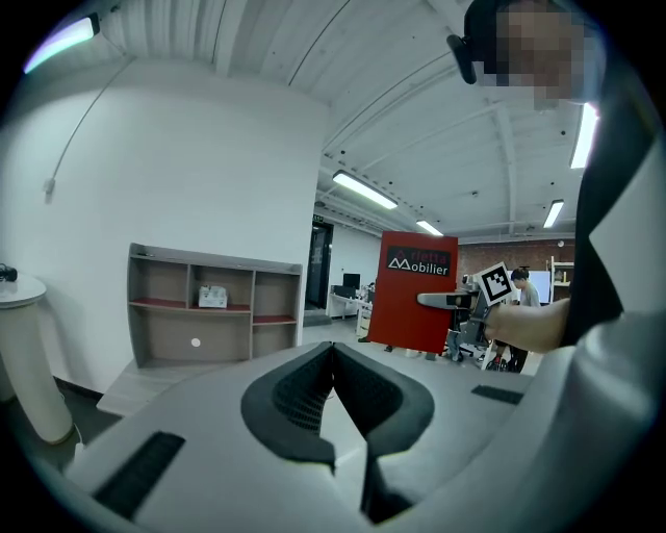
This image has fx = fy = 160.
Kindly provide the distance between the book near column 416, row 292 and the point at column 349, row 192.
My estimate is 3083 millimetres.
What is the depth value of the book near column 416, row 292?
It's roughly 296 millimetres from the lens.
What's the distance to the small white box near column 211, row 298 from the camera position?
It's 661 millimetres away.
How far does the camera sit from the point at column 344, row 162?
Approximately 2143 millimetres.
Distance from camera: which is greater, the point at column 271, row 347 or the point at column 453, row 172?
The farther one is the point at column 453, row 172.
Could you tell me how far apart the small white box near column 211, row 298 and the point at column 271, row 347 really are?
The distance is about 481 millimetres.
